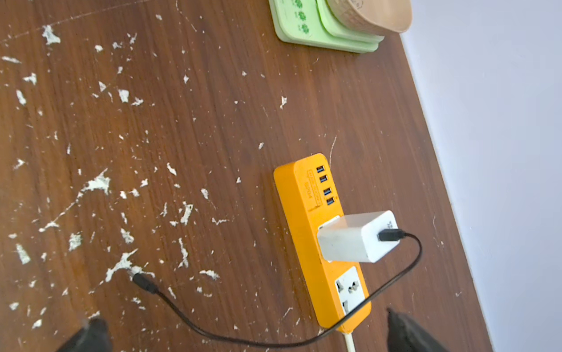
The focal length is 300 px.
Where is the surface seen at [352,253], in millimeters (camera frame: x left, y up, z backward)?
(-59, -61, -269)

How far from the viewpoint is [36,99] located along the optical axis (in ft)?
0.628

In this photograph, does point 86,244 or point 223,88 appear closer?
point 86,244

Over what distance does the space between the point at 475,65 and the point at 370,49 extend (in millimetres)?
180

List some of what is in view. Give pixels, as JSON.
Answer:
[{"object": "black cable", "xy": [261, 344]}]

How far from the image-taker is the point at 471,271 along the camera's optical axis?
1.778 ft

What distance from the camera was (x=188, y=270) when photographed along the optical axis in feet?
0.785

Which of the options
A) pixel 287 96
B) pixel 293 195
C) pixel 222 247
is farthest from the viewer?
pixel 287 96

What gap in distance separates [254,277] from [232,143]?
120mm

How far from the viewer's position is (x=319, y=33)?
0.377m

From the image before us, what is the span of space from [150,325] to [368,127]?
361mm

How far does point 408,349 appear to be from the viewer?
0.093 meters

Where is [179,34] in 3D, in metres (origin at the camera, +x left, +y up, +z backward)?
(0.099, 0.129, -0.278)

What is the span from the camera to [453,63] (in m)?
0.526

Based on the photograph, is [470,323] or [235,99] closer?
[235,99]

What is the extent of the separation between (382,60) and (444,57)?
10.7cm

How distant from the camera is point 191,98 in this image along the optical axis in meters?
0.272

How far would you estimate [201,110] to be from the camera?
0.276 metres
